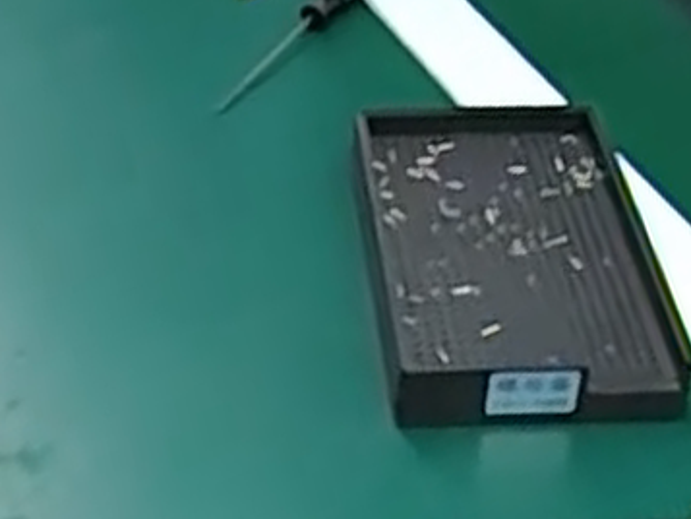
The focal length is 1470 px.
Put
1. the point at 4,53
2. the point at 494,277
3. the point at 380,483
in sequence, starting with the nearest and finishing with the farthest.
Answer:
the point at 380,483
the point at 494,277
the point at 4,53

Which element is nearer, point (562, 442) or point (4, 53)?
point (562, 442)

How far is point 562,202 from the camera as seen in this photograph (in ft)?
1.705

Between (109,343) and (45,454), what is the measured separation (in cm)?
4.8

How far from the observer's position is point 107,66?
23.17 inches

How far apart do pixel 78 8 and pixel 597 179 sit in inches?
9.73

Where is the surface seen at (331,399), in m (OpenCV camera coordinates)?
(-0.004, 0.044, 0.461)

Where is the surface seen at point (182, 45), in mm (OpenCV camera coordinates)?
(-68, -90, 610)

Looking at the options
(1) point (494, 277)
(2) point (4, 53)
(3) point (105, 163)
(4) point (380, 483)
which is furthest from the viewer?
(2) point (4, 53)

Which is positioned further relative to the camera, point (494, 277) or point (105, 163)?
point (105, 163)

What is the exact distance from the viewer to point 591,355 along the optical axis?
45.8 centimetres

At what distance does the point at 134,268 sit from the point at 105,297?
2.0 cm

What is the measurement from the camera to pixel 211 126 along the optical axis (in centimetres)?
56.9

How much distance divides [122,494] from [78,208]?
0.131 meters

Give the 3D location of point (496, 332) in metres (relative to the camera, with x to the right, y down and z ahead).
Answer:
(0.047, 0.023, 0.468)

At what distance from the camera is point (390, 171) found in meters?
0.525

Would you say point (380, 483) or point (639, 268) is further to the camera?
point (639, 268)

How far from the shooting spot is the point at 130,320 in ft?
1.585

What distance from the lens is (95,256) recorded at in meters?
0.502

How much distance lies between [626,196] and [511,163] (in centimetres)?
4.2

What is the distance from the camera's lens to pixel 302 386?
0.464 meters

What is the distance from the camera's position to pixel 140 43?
2.001 feet

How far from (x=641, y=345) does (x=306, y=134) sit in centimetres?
16.8
